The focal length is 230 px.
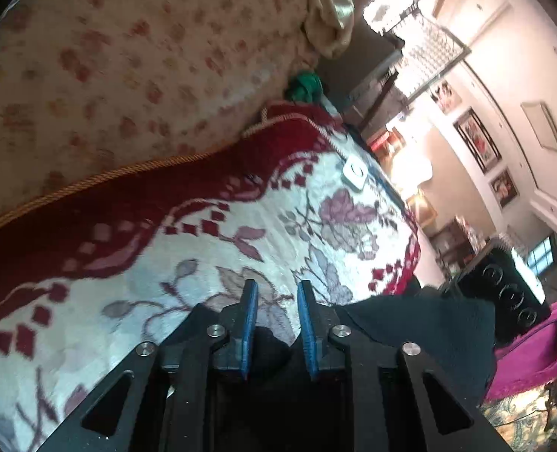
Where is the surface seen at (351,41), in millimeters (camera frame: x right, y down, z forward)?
(342, -872, 797)

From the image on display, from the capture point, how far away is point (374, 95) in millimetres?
1142

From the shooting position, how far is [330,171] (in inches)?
19.96

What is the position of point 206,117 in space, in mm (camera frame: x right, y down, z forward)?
(-125, -190, 359)

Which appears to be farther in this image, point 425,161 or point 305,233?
point 425,161

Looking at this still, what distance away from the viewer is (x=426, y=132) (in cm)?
357.8

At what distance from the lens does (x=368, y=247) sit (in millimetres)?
488

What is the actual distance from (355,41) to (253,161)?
0.902m

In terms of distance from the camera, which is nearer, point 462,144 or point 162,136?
point 162,136

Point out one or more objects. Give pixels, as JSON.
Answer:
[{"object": "pants", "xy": [411, 325]}]

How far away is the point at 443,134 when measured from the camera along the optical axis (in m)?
3.422

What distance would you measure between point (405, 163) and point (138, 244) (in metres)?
4.721

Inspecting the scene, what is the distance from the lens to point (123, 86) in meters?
0.200

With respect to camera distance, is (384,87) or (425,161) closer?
(384,87)

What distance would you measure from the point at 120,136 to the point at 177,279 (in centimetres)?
19.6

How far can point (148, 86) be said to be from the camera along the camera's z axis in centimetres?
23.5

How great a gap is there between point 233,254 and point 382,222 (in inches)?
14.38

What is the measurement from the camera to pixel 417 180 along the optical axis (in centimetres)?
389.8
